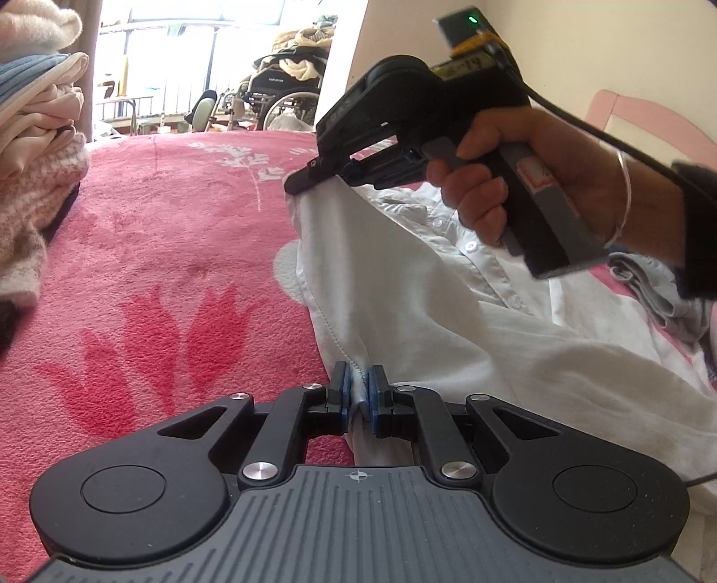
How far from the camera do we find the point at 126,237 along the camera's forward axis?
224 mm

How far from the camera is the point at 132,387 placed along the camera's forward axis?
5.05 inches

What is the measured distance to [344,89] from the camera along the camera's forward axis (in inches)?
57.71

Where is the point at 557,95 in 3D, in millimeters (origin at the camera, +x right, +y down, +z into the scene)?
(992, -1013, 1261)

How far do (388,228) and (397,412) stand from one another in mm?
130

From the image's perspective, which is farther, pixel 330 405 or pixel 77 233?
pixel 77 233

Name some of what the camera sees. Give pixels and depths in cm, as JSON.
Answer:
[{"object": "white button-up shirt", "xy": [403, 305], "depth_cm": 17.8}, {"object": "bed", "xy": [148, 251], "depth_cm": 21.6}]

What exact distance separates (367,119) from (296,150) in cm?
33.7

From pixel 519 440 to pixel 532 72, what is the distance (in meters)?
1.98

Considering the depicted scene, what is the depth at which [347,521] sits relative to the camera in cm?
4.7

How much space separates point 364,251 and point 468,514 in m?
0.16

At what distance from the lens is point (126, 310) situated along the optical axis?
6.51 inches

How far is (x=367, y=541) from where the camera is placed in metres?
0.04

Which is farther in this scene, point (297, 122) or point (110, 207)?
point (297, 122)

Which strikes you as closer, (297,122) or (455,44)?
(455,44)

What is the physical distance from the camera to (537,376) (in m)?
0.18

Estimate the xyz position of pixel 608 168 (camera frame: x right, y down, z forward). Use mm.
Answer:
(146, -75, 148)

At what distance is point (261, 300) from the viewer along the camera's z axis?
0.20 metres
